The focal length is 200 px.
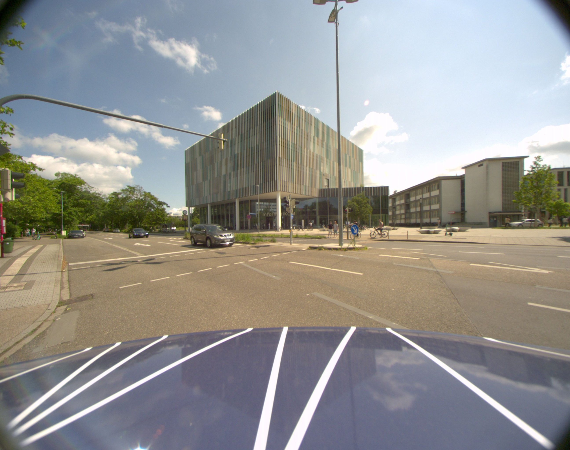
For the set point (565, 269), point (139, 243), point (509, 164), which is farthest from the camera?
point (509, 164)

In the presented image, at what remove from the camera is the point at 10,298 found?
5.07 m

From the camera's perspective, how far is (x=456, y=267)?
6785 millimetres

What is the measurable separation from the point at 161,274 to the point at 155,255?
18.3ft

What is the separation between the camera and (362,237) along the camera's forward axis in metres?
22.5

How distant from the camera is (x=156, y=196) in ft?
228

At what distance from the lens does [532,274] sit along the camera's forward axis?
565cm

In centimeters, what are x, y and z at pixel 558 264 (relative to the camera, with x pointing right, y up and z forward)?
(974, -133, 717)

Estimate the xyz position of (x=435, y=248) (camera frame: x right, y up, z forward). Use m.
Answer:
(9.30, -1.32, 12.45)

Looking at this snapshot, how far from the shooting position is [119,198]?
64.0 metres

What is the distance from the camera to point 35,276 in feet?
23.6

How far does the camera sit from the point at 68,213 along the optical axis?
126 feet

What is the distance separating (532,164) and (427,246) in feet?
88.7

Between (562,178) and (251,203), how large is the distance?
72.3 meters

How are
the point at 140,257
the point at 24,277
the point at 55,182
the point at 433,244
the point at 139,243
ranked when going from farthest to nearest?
the point at 55,182 → the point at 139,243 → the point at 433,244 → the point at 140,257 → the point at 24,277

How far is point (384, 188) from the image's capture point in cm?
4828

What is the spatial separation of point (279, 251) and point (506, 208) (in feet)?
163

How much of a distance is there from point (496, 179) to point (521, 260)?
43819 millimetres

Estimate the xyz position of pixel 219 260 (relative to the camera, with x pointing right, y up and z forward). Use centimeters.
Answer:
(-323, -161, 966)

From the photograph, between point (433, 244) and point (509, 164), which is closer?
point (433, 244)

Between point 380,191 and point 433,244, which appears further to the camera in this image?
point 380,191

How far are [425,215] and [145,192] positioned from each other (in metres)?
88.5

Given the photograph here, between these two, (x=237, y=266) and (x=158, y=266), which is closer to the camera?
(x=237, y=266)
